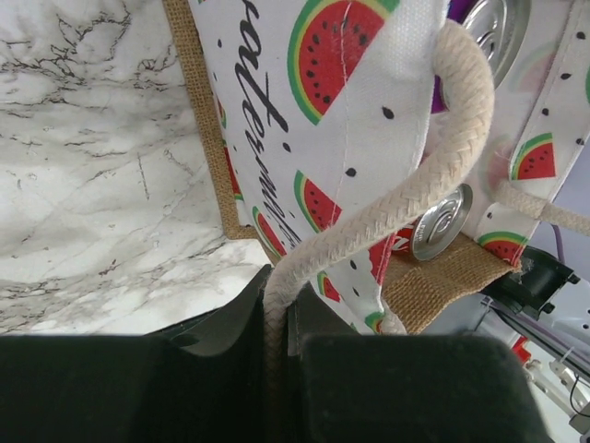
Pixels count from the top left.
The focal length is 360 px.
depth at the spot at x=235, y=125 - 19.5 centimeters
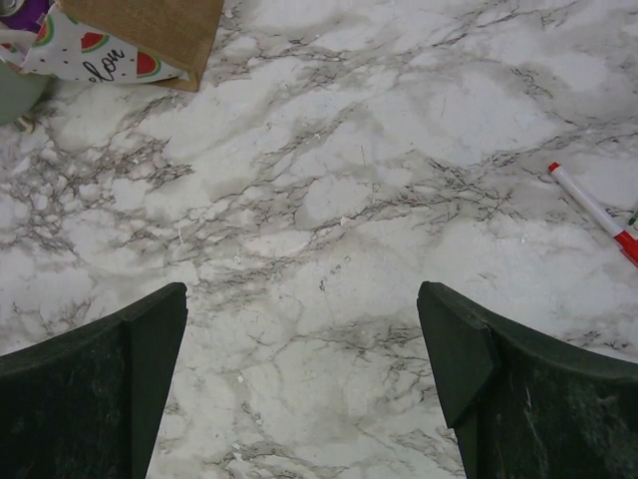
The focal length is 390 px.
depth at the spot at x=520, y=182 - 32.5 centimeters
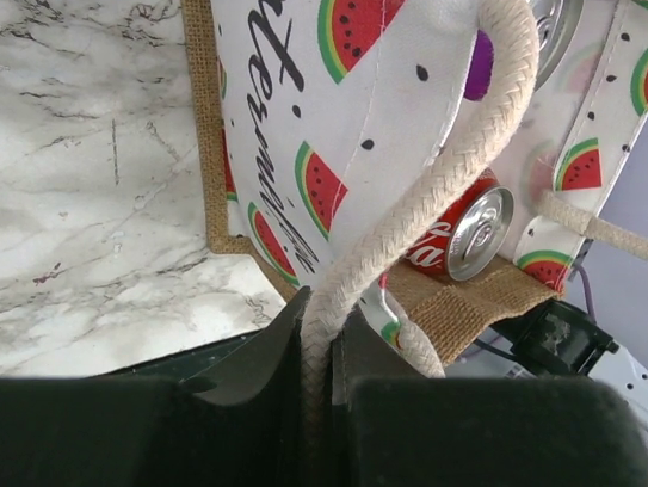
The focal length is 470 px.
depth at the spot at x=94, y=300 - 25.4 centimeters
